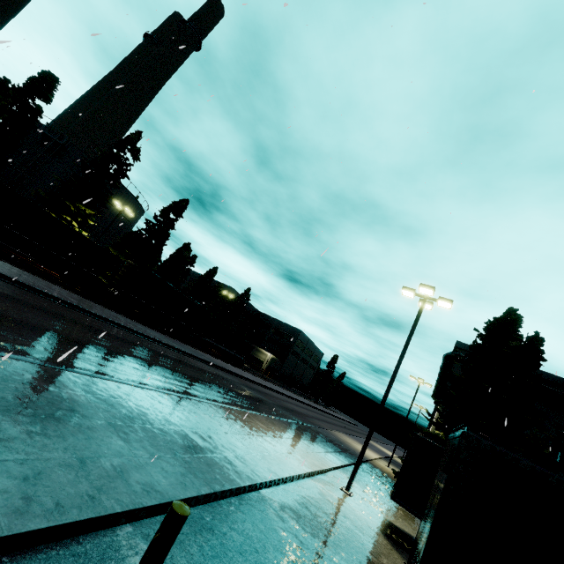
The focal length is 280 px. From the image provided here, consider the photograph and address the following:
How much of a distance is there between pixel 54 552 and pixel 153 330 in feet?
90.6

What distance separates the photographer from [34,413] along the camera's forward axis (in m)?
5.15

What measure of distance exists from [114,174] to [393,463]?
5154cm

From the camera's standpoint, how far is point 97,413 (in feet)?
21.0

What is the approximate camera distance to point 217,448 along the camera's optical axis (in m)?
8.40

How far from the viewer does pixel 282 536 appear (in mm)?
6180

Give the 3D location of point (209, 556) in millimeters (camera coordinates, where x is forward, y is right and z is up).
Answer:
(4473, -1153, -4354)

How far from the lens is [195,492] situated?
5.60 metres

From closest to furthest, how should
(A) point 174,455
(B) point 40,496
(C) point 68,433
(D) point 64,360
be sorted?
(B) point 40,496 → (C) point 68,433 → (A) point 174,455 → (D) point 64,360

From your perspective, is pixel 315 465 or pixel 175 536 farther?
pixel 315 465

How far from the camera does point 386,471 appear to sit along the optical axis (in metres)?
26.2

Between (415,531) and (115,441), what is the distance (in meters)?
13.6

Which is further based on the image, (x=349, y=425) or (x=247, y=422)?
(x=349, y=425)

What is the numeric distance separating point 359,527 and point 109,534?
8.43 meters

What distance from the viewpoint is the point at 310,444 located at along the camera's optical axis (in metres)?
17.1

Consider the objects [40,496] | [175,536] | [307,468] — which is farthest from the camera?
[307,468]

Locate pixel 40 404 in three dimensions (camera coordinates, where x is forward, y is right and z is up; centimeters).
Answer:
(552, -472, -241)

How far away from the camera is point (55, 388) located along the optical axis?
6477mm

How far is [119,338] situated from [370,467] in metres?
21.4

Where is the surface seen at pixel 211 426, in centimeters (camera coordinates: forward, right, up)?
(994, -250, -511)

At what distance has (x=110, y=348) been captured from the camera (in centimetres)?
1377

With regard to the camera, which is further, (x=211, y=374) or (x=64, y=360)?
(x=211, y=374)

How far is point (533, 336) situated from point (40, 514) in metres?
25.1
